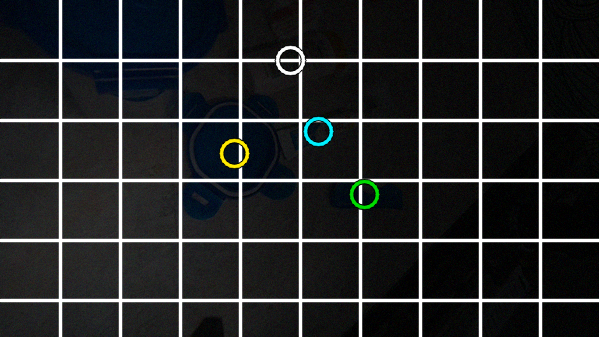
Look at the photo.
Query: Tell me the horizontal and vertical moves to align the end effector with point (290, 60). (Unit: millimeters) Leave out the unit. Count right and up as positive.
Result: -14, +18
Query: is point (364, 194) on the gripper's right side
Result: Yes.
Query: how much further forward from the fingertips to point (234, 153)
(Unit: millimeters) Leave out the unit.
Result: 193
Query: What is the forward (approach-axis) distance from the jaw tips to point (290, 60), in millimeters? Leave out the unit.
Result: 260
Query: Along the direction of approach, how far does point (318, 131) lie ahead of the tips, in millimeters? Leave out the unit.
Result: 244
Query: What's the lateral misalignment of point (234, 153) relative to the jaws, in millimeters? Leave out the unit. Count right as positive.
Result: -64
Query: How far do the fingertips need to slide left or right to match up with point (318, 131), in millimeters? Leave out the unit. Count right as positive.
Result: +16
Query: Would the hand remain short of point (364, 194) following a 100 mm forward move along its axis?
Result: Yes.
